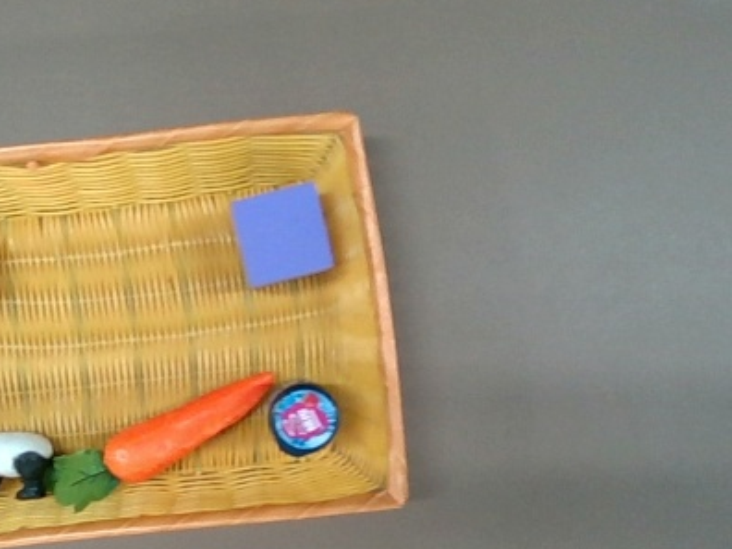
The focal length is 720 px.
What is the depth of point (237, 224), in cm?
49.7
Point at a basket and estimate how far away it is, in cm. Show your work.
Location: (119, 315)
Endpoints: (83, 140), (126, 533)
Apparent size = sqrt((126 - 83)**2 + (533 - 140)**2) = 395 px
Actual size ~ 27.9 cm
Depth = focal length * actual size / apparent size = 720 * 27.9 / 395 = 50.9 cm
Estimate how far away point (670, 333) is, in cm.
57.5
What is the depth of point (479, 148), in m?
0.562
